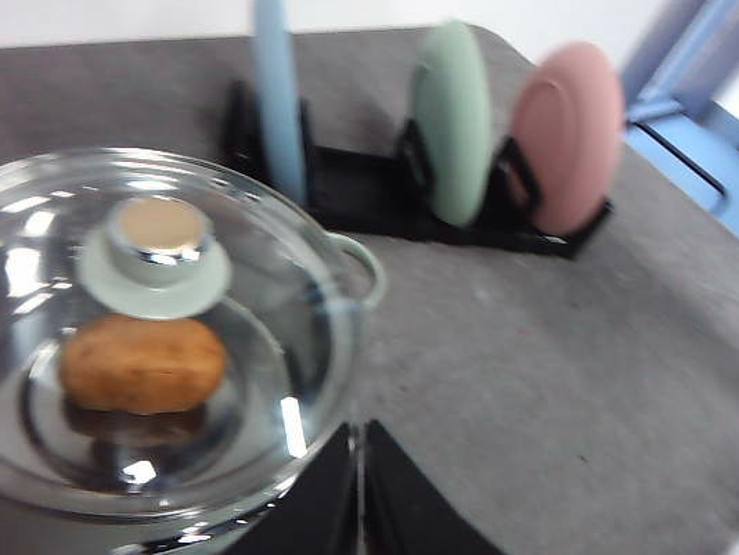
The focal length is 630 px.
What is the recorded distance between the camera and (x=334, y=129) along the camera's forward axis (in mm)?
766

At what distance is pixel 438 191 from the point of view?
0.623 meters

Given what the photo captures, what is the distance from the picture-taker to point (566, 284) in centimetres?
69.7

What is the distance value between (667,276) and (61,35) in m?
0.756

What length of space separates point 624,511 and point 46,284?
46.7 centimetres

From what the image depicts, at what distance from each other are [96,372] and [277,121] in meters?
0.239

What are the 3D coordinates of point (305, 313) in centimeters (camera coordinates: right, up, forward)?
(-4.3, -2.4, 42.1)

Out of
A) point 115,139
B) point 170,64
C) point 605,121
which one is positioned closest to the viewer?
point 605,121

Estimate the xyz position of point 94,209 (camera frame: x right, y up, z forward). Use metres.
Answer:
(-0.174, 0.043, 0.399)

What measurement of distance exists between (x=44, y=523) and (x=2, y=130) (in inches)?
17.68

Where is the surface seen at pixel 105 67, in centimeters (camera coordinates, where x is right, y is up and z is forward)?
(-29.0, 23.2, 69.9)

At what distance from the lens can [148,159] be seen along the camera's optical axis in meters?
0.411

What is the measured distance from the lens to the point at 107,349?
0.358 metres

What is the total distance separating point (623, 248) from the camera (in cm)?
78.4

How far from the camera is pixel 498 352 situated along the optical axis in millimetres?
591

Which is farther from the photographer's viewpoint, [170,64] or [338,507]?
[170,64]

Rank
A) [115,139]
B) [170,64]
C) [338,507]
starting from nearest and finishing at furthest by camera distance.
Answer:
[338,507] < [115,139] < [170,64]

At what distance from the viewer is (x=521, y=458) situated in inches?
20.26

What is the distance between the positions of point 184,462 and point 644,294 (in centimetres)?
55.6

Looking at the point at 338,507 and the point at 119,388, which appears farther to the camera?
the point at 119,388

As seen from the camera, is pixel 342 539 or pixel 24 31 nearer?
pixel 342 539

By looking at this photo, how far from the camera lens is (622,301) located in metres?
0.709

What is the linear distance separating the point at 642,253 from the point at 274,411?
0.550 m
